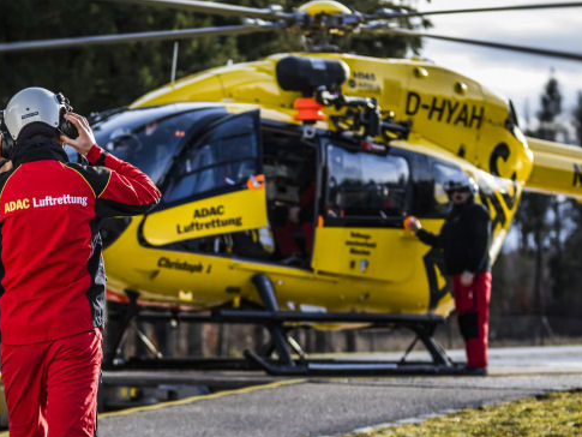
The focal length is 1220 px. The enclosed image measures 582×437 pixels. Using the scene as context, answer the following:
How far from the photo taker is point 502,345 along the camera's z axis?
44.4 m

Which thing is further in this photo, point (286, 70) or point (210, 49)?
point (210, 49)

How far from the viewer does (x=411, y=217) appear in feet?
51.8

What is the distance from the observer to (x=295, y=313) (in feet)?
48.0

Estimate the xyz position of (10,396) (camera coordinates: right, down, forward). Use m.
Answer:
(-1.29, 0.82, 5.62)

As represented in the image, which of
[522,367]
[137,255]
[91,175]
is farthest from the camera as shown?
[522,367]

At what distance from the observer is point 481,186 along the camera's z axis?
54.2 feet

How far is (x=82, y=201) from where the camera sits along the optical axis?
18.9ft

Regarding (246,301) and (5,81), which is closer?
(246,301)

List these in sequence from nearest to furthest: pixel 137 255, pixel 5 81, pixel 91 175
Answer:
1. pixel 91 175
2. pixel 137 255
3. pixel 5 81

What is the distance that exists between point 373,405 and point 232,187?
3470 millimetres

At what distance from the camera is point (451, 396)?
12420 millimetres

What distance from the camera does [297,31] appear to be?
50.2 ft

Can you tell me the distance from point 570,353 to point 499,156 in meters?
8.02

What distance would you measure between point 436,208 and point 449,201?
0.26 m

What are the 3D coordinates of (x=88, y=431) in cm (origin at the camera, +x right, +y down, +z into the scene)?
(-91, 96, 548)

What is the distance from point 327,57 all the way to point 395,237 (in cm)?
247

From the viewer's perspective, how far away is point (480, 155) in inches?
661

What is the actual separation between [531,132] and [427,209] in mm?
65543

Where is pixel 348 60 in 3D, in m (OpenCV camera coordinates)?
(0.73, -2.00, 15.65)

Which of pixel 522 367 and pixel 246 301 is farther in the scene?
pixel 522 367

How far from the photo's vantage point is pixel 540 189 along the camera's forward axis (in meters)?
18.2

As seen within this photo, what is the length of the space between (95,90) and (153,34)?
16.3 metres
